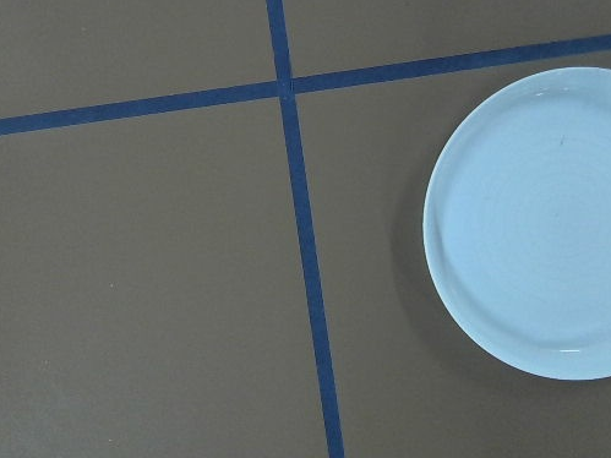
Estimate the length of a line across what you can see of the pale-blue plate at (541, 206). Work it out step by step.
Physical size ≈ 19.0 cm
Opposite edges: (540, 74), (540, 375)
Size in the image = 375 − 74 = 301 px
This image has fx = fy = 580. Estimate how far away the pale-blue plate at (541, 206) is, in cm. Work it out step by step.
Depth = focal length × physical size ÷ size in the image = 580 × 19.0 ÷ 301 = 36.6 cm
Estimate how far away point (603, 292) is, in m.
0.366
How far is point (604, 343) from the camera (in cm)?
36.5
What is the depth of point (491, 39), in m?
0.368
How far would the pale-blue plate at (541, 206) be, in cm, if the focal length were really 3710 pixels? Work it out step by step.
Depth = focal length × physical size ÷ size in the image = 3710 × 19.0 ÷ 301 = 234.2 cm
